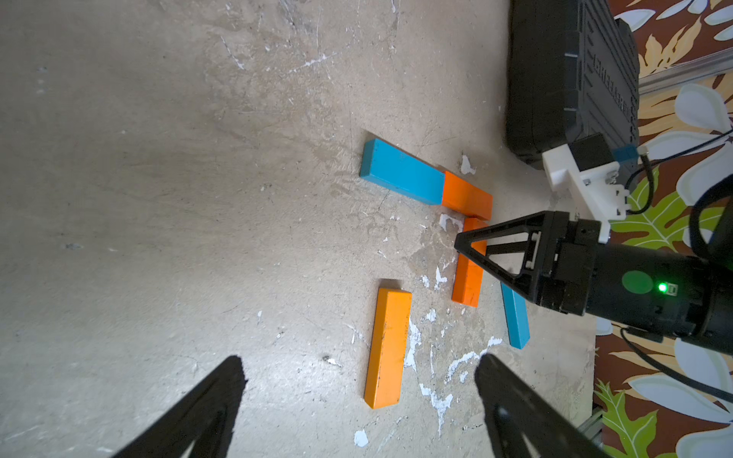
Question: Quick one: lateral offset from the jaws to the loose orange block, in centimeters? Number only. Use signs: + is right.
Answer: 2.1

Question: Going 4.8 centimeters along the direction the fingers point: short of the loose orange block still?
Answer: yes

